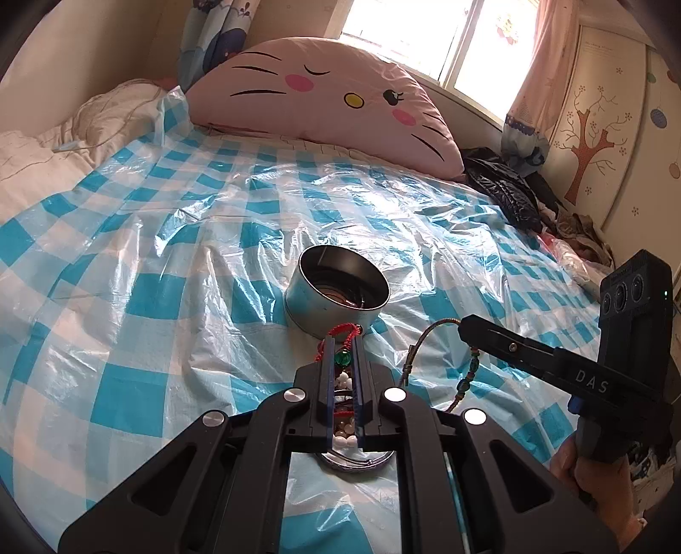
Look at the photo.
> Pixel (356, 363) and pixel (219, 171): distance in inches?
21.8
> please estimate depth for pixel (190, 102)
(Unit: inches)
23.4
> How far is pixel (396, 111) from where the picture was taken in inches?
31.3
> Give me the depth of pixel (210, 295). (Unit: inches)
8.9
> In terms of depth, which comes first from the camera: pixel (229, 461) or pixel (485, 150)?
pixel (229, 461)
> which one is more distant pixel (219, 171) or pixel (356, 363)
pixel (219, 171)
> Distance between pixel (229, 461) and pixel (190, 102) please
(Unit: inches)
36.1
